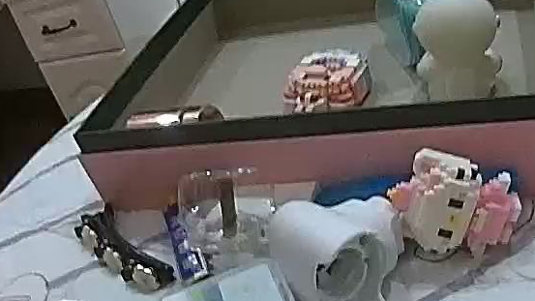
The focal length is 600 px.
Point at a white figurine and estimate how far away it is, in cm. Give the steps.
Pixel: (456, 26)
Endpoints: (421, 46), (491, 41)
Apparent size = sqrt((491 - 421)**2 + (46 - 41)**2) = 70 px
Physical size ~ 4.1 cm
Depth = focal length * physical size / apparent size = 600 * 4.1 / 70 = 35.1 cm
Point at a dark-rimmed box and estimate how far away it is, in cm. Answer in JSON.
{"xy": [229, 44], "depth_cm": 51.4}
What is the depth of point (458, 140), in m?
0.284
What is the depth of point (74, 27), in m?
1.226
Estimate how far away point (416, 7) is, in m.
0.381
